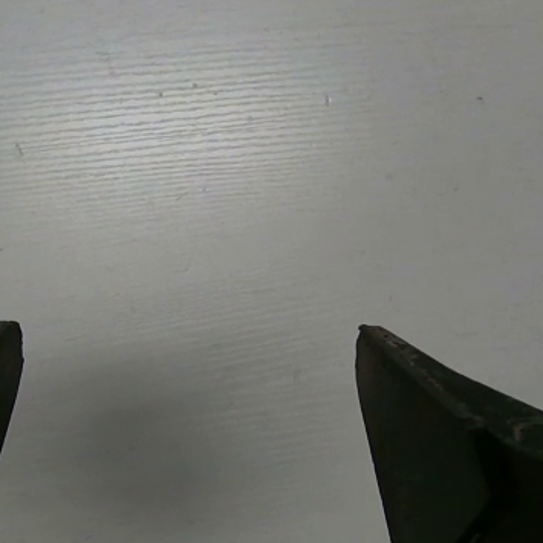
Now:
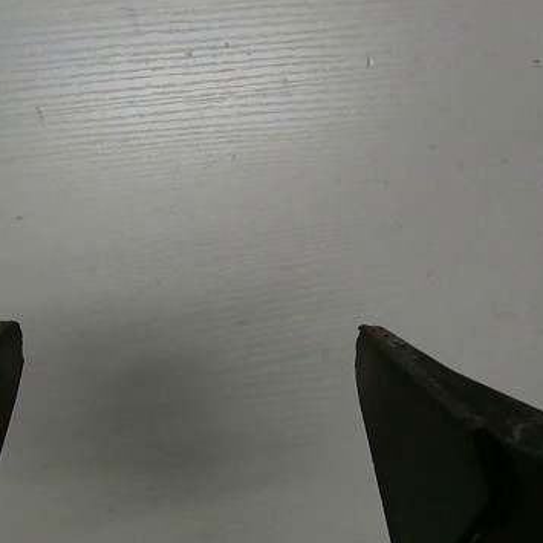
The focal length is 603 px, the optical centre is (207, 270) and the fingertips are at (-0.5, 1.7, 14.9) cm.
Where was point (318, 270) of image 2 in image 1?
[287, 294]
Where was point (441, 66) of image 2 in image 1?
[393, 103]
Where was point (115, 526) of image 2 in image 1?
out of view
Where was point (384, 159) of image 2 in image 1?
[344, 189]
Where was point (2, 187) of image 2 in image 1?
out of view
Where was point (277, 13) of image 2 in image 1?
[241, 56]
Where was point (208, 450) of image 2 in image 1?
[188, 470]
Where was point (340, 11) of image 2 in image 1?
[299, 54]
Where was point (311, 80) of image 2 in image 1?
[274, 117]
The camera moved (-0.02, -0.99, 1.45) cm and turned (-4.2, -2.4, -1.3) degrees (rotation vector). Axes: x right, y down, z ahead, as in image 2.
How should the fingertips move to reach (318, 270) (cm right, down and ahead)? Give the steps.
In image 1: (287, 294)
Lens distortion: small
Without the rotation = (287, 294) rotated by (4.2, 2.4, 1.3) degrees = (313, 252)
Parallax in y = 252 - 270 = -18 px
Pixels from centre = 252 - 270 = -18 px
Depth = (focal length · move down - pixels from centre · move ahead) / parallax = (603 · (-0.99) - (-18) · 1.45) / (-18) = (-596.97 - (-26.1)) / (-18) = -570.87 / (-18) = 31.7 cm
Right of the camera = (x - centre x) · depth / focal length = (318 - 207) · 31.7 / 603 = 5.8 cm
Down from the camera = (y - centre y) · depth / focal length = (270 - 270) · 31.7 / 603 = 0.0 cm
From the fingertips = (right, down, depth) - fingertips = (5.8, 0.0, 31.7) - (-0.5, 1.7, 14.9) = (6.3, -1.7, 16.8) cm
Between the fingers? no
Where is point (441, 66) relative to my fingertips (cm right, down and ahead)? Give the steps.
In image 1: (393, 103)
Lens distortion: small
Without the rotation = (393, 103) rotated by (4.2, 2.4, 1.3) degrees = (430, 56)
Parallax in x = 430 - 441 = -11 px
Pixels from centre = 430 - 207 = 223 px
Depth = (focal length · move right - pixels from centre · move ahead) / parallax = (603 · (-0.02) - 223 · 1.45) / (-11) = (-12.06 - 323.35) / (-11) = -335.41 / (-11) = 30.5 cm
Right of the camera ≈ 12.0 cm
Down from the camera ≈ -10.4 cm
From the fingertips = (right, down, depth) - fingertips = (12.0, -10.4, 30.5) - (-0.5, 1.7, 14.9) = (12.5, -12.1, 15.6) cm
Between the fingers? no
